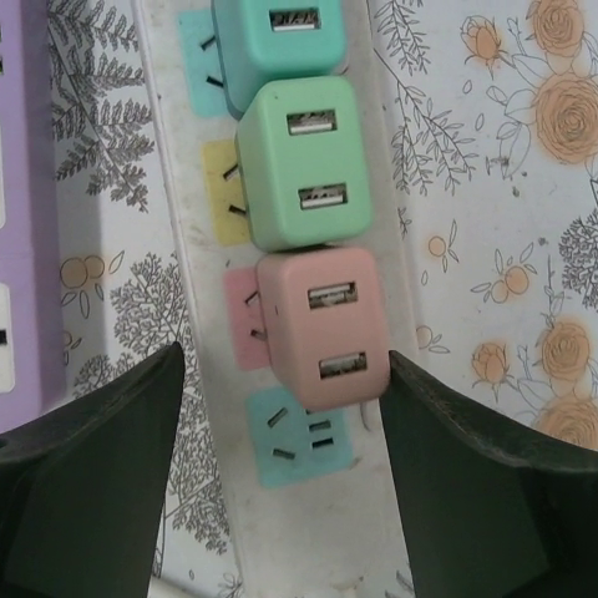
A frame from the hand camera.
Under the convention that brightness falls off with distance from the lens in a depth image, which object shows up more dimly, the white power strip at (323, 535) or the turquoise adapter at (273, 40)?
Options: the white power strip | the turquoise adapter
the white power strip
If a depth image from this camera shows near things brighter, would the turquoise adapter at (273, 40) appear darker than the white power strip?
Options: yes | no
no
